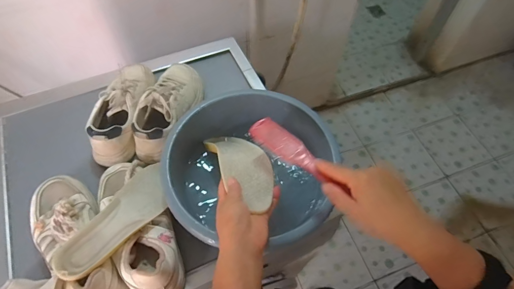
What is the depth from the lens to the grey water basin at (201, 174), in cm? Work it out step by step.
Edge pixels: (161, 161), (341, 161)
Actual span parallel to the image plane: about 32.1 cm
Span in pixels = 341 - 161 = 180 px
Focal length: about 310 px
Distance = focal length * actual span / span in pixels = 310 * 32.1 / 180 = 55.3 cm
